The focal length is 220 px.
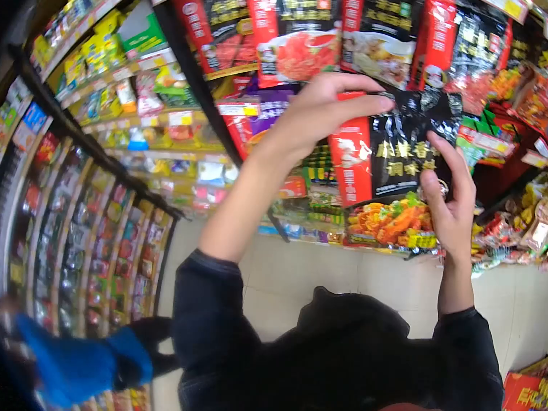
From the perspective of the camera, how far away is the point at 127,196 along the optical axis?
1.325 meters

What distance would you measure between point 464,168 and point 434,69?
20.3 centimetres

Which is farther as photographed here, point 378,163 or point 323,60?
point 323,60

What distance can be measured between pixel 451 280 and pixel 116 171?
1.736m

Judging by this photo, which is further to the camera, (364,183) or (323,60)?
(323,60)

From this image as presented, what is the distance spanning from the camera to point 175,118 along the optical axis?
1.829 feet

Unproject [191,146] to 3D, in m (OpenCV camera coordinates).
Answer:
(-0.294, -0.199, 0.718)

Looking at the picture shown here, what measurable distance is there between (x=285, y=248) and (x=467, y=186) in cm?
143.9

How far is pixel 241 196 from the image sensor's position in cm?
27.0

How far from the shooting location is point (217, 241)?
30.6 cm

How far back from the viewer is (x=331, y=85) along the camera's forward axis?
0.673 feet

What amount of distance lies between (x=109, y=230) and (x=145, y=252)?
1.497ft

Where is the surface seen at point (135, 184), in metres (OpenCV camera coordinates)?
(-1.003, -0.138, 1.365)

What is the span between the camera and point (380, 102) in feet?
0.601

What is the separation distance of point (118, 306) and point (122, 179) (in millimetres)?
881

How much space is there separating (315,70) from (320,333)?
502 mm

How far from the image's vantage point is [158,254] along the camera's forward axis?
5.398 feet

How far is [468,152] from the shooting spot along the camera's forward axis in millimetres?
405

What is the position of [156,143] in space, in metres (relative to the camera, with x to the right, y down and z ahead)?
(-0.469, -0.233, 0.756)

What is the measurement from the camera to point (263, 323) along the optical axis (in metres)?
1.076
